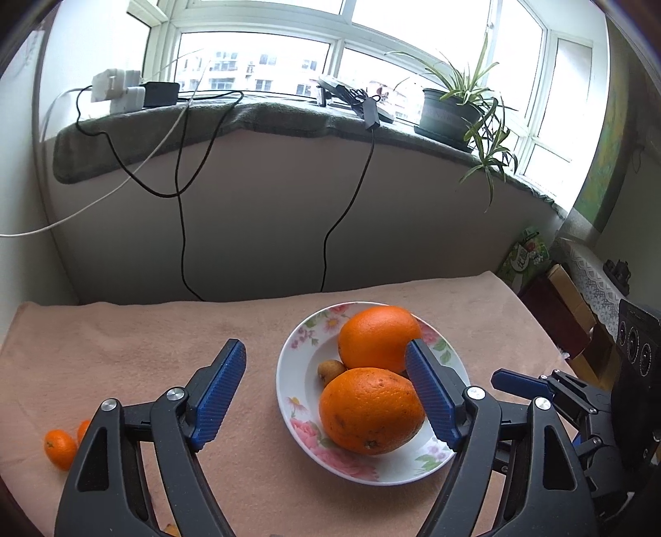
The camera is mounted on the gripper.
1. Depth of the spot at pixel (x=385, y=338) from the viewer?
7.4 in
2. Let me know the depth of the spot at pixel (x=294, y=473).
5.7 in
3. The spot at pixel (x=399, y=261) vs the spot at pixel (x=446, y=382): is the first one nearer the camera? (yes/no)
No
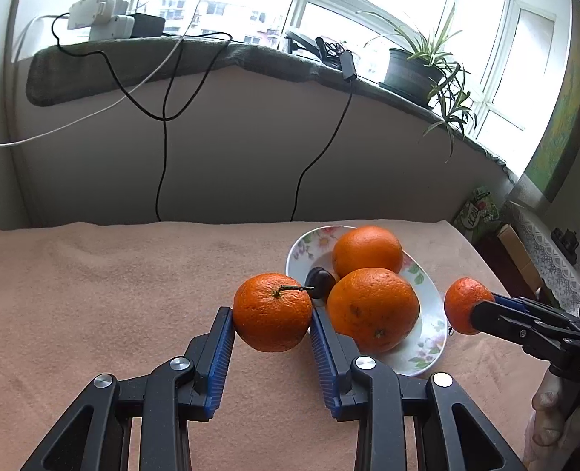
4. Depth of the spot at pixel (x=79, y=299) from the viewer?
6.3 in
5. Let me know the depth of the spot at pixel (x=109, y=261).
7.7 in
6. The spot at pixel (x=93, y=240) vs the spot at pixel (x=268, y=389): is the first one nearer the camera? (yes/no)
No
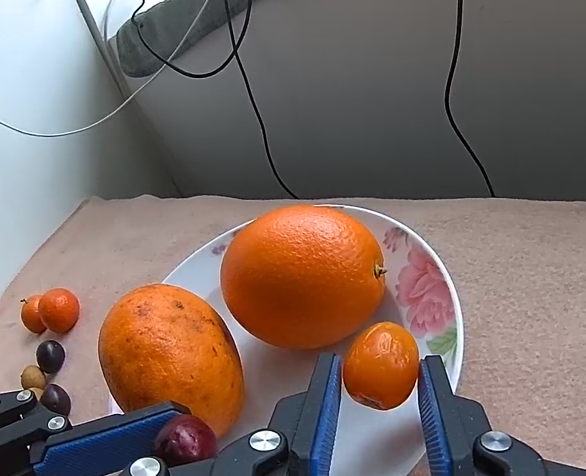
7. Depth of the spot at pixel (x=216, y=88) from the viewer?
17.6 in
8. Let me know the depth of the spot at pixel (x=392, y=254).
7.2 in
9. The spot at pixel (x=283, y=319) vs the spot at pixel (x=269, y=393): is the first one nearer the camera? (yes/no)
Yes
